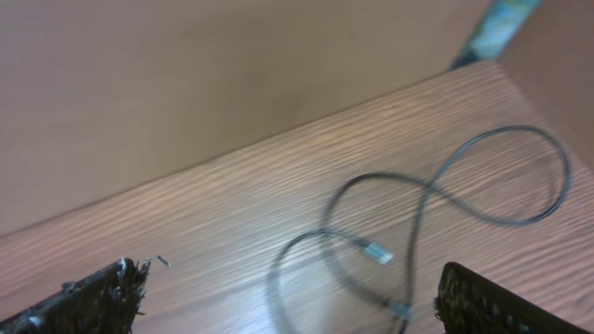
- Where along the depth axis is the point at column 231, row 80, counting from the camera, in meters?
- 0.304 meters
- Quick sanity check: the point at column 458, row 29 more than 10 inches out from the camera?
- yes
